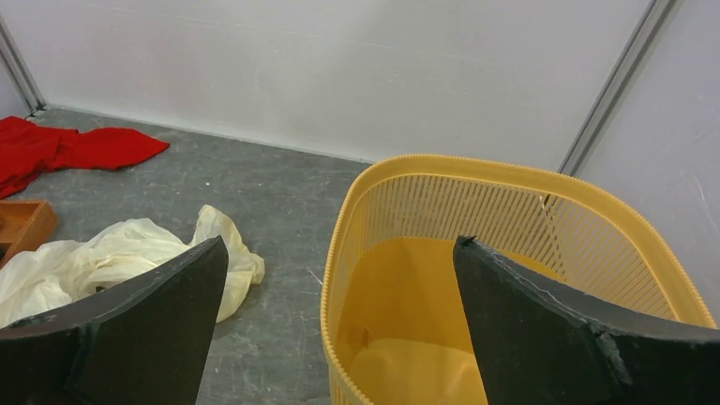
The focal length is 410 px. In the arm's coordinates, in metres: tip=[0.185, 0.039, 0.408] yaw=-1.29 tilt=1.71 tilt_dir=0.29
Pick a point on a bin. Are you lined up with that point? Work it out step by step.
Bin: pixel (424, 199)
Where the gripper would land, going straight down: (333, 369)
Gap right in the picture: about 0.084 m
Gap up in the picture: about 0.190 m
Picture right, in the arm's axes = (cos(yaw), sin(yaw)) = (cos(-1.29), sin(-1.29)) = (0.277, -0.961)
Picture up, in the arm's axes = (-sin(yaw), cos(yaw)) = (0.961, 0.277)
Move = gap right * picture right + gap up * picture up = 0.084 * (0.277, -0.961) + 0.190 * (0.961, 0.277) = (0.206, -0.028) m
Target = tip + move = (0.185, 0.039) + (0.206, -0.028) = (0.391, 0.011) m
Distance to move = sqrt(0.206^2 + (-0.028)^2) = 0.208 m
Lined up (within 0.02 m)? 0.208 >= 0.02, so no
